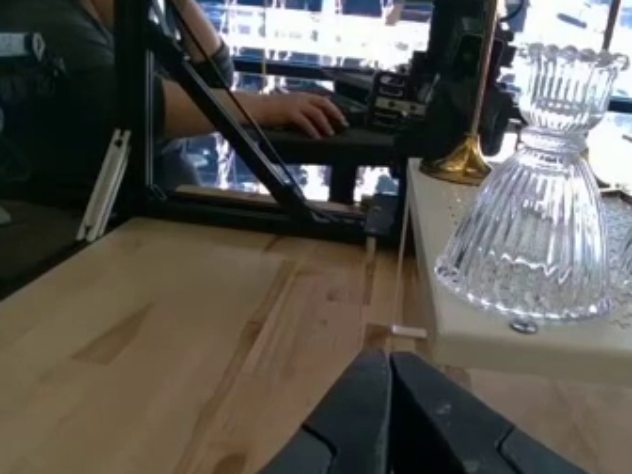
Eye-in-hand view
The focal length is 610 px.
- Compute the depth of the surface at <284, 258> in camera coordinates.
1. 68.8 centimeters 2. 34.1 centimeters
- 1.
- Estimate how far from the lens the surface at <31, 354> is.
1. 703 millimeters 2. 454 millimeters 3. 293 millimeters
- 2.
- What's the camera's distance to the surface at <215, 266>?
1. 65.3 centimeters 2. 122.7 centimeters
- 1.
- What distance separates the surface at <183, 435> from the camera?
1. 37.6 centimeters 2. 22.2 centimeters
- 1.
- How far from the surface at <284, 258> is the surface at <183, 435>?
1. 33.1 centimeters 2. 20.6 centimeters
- 1.
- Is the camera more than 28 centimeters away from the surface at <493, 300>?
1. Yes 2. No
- 2.
